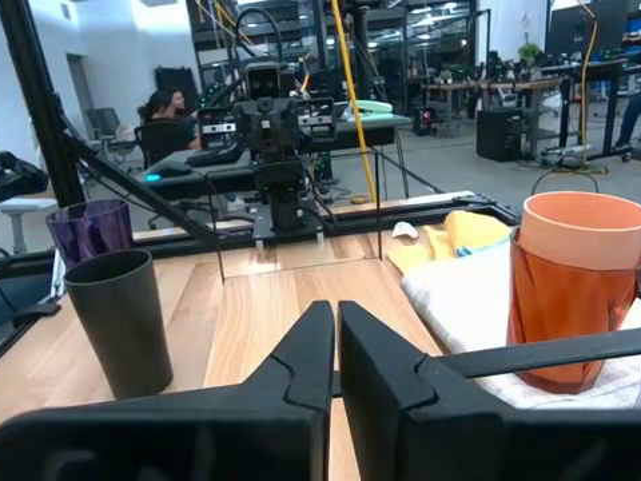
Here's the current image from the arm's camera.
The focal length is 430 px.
1. Could you estimate how far the point at (432,80) is from the camera? Round it.
approximately 598 cm
2. farther from camera: the point at (148,132) than the point at (444,349)? Reply YES or NO.
YES
3. the depth at the point at (191,48)? Round it.
approximately 526 cm
4. distance from camera to the point at (120,432)? Round it.
approximately 3 cm
5. camera to the point at (72,394) distance pls
Round it.
approximately 41 cm
